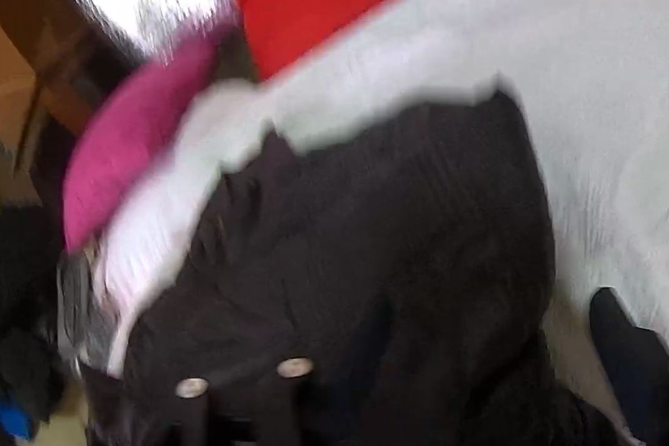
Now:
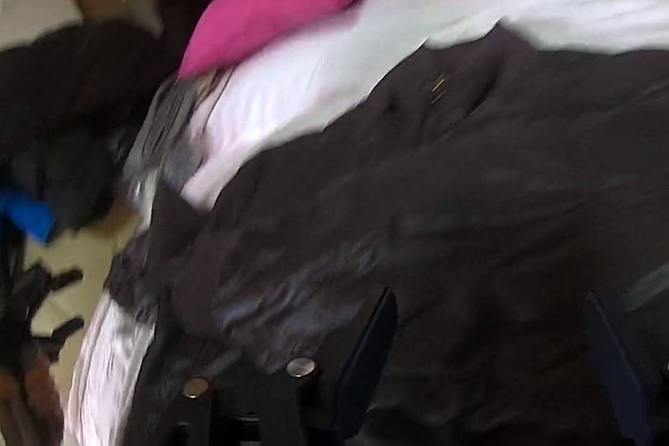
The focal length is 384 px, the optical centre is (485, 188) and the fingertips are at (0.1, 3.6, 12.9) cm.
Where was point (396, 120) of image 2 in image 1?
[201, 264]
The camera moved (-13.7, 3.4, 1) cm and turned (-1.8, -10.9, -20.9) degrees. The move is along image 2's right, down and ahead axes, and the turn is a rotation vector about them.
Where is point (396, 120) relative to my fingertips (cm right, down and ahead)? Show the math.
Match in image 1: (201, 264)
Lens distortion: too large to triangulate
Depth by eye: about 31.3 cm
Right of the camera: about -7.5 cm
Down from the camera: about -5.6 cm
Offset = (right, down, depth) - fingertips = (-7.5, -5.6, 31.3) - (0.1, 3.6, 12.9) = (-7.6, -9.2, 18.4) cm
Between the fingers? no
